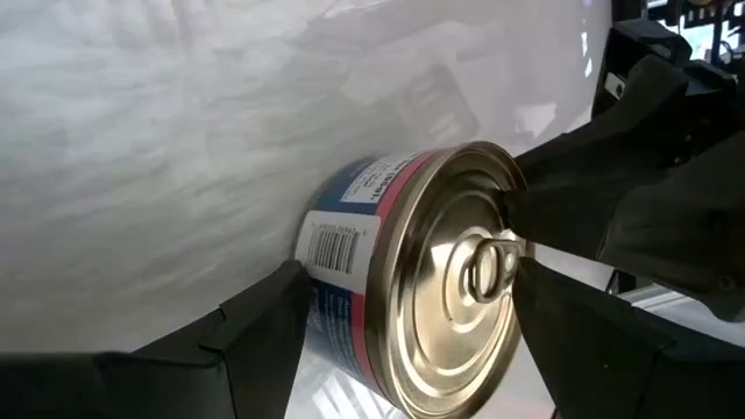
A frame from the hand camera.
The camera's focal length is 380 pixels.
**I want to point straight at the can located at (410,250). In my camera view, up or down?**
Up

